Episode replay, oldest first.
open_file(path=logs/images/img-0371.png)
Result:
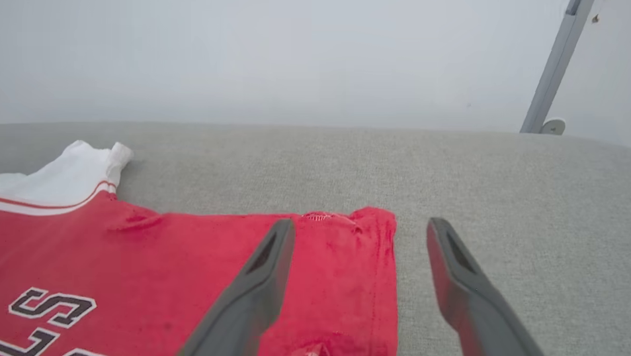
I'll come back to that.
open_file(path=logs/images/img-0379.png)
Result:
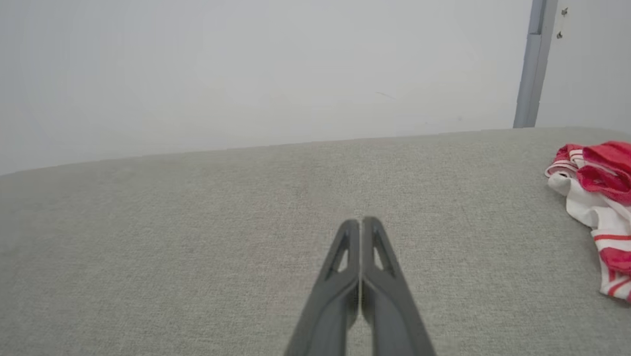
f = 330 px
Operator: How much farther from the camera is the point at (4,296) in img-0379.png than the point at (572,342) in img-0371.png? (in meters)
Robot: 0.084 meters
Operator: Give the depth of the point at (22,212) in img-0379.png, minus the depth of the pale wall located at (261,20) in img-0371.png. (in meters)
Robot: -0.089 meters
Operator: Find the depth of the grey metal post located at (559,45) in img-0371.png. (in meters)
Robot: 0.479 meters
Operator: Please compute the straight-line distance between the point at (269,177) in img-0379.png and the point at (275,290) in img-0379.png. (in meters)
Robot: 0.157 meters
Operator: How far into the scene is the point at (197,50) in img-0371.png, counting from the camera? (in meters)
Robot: 0.550 meters
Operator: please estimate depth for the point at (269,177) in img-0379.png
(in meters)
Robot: 0.372 meters
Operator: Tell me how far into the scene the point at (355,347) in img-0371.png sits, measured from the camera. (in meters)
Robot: 0.215 meters
